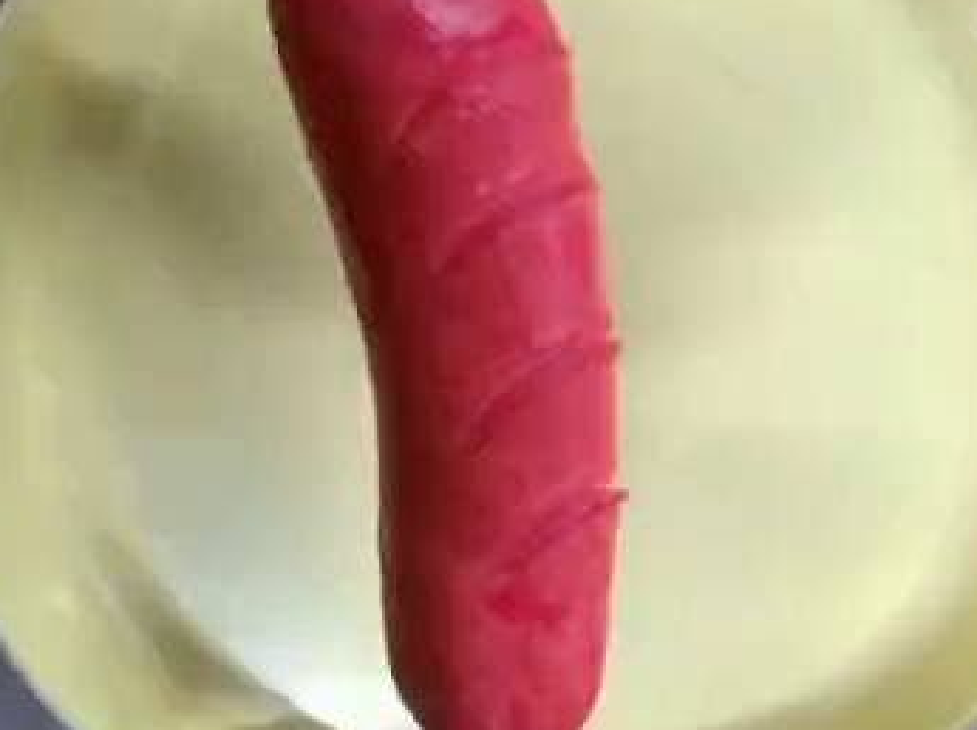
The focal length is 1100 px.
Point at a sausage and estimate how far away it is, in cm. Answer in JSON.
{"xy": [412, 26], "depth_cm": 9.8}
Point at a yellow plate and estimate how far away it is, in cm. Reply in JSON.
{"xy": [879, 111], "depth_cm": 17.6}
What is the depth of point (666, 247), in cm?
17.8
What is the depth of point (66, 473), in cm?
17.3
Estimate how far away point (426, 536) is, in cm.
11.2
